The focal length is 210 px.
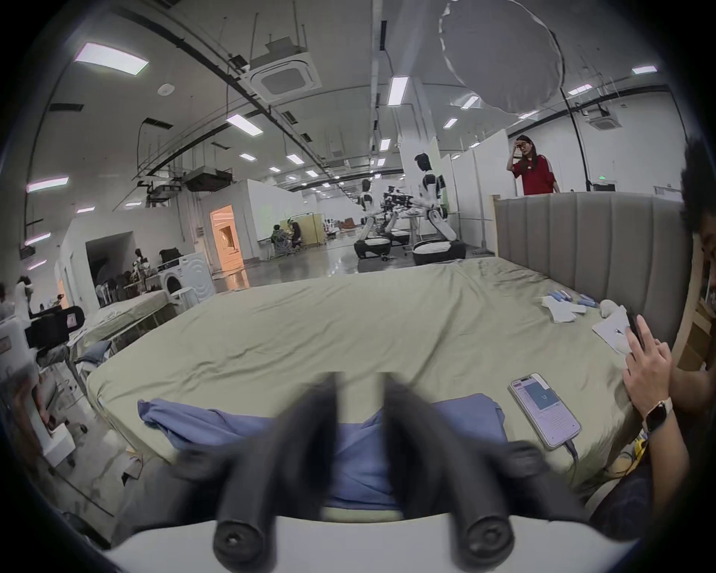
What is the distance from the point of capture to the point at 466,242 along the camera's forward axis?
3850 millimetres

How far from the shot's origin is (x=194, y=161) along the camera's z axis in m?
5.463

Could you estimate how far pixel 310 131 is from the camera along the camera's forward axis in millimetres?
6935

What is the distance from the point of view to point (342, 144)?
770.0cm

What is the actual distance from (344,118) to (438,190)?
667.9 centimetres

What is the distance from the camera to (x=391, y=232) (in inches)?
205.49

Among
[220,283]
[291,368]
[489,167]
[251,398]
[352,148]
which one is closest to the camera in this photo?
[251,398]

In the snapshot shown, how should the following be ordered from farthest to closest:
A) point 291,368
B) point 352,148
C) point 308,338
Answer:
point 352,148 > point 308,338 > point 291,368

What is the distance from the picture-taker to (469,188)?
321.7 cm

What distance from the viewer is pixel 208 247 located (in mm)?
6840

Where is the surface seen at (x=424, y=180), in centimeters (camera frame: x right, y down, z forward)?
(82.1, -130.2, 232.2)

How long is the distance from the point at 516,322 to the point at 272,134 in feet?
29.535

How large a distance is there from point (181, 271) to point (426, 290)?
2.896 meters

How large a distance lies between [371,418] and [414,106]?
739.5cm

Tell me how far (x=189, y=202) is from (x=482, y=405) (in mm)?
9019

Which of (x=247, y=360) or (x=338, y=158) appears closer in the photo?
(x=247, y=360)

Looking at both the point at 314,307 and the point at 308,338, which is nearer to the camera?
the point at 308,338

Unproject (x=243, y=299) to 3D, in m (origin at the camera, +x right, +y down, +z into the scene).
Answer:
(-0.637, 0.073, 1.077)

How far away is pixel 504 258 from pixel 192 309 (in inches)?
74.71

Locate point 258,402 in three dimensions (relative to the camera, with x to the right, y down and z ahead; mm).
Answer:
(-192, 223, 342)

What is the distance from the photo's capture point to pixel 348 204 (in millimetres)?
8029

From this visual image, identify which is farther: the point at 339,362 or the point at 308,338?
the point at 308,338

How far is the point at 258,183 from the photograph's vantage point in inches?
273.26
